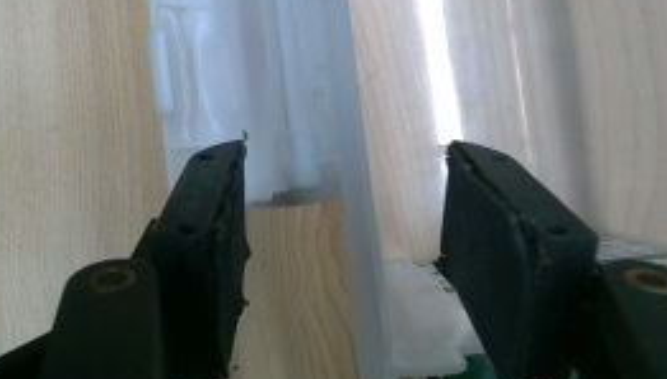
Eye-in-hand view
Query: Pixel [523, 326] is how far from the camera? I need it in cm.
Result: 7.8 centimeters.
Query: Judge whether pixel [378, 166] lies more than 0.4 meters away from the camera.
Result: No.
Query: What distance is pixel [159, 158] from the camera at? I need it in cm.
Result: Approximately 18.6 centimeters.
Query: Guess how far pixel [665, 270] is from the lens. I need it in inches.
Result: It's 2.9 inches away.
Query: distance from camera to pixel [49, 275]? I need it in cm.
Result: It's 18.6 centimeters away.
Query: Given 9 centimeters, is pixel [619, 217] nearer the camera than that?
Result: No.
